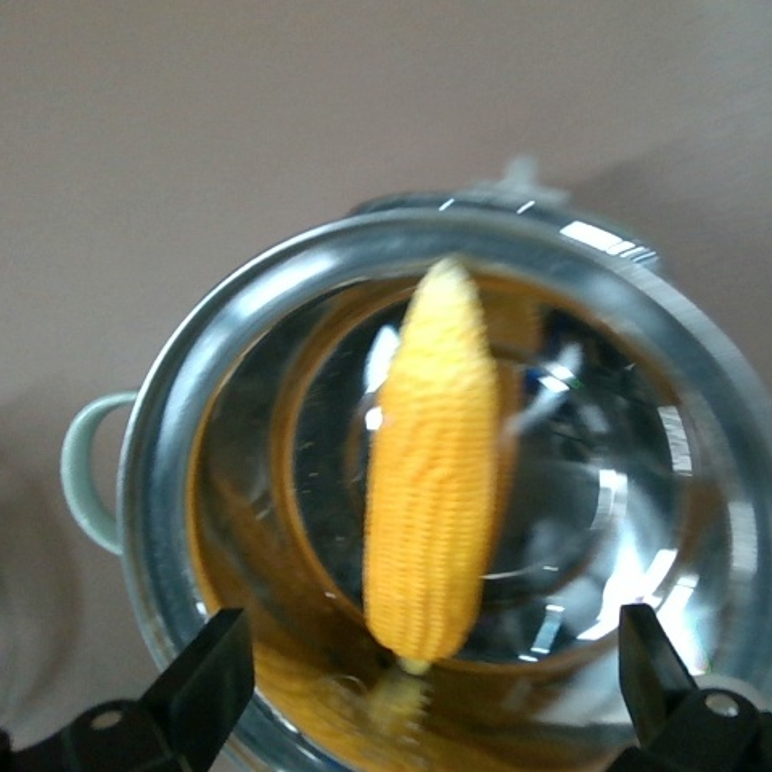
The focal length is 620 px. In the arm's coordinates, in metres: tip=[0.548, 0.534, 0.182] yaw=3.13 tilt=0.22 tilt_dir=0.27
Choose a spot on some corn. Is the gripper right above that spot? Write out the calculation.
Corn: at (428, 483)
Spot straight below the gripper: (486, 519)
Gap right in the image ≈ -0.018 m
Gap up in the image ≈ 0.017 m
Image right, in the arm's axes = (cos(yaw), sin(yaw)) = (cos(3.13), sin(3.13)) = (-1.000, 0.012)
Image up, in the arm's axes = (-sin(yaw), cos(yaw)) = (-0.012, -1.000)
Move = gap right × image right + gap up × image up = -0.018 × (-1.000, 0.012) + 0.017 × (-0.012, -1.000) = (0.018, -0.017) m
New position = tip + move = (0.548, 0.534) + (0.018, -0.017) = (0.566, 0.517) m
Length of the move = √(0.018² + (-0.017)²) = 0.025 m
Lined up (within 0.02 m)? 0.025 ≥ 0.02, so no
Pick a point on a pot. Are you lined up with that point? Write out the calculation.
Pot: at (735, 401)
Spot straight below the gripper: (486, 519)
Gap right in the image ≈ 0.080 m
Gap up in the image ≈ 0.050 m
Image right, in the arm's axes = (cos(yaw), sin(yaw)) = (cos(3.13), sin(3.13)) = (-1.000, 0.012)
Image up, in the arm's axes = (-sin(yaw), cos(yaw)) = (-0.012, -1.000)
Move = gap right × image right + gap up × image up = 0.080 × (-1.000, 0.012) + 0.050 × (-0.012, -1.000) = (-0.081, -0.049) m
New position = tip + move = (0.548, 0.534) + (-0.081, -0.049) = (0.467, 0.485) m
Length of the move = √((-0.081)² + (-0.049)²) = 0.095 m
Lined up (within 0.02 m)? 0.095 ≥ 0.02, so no
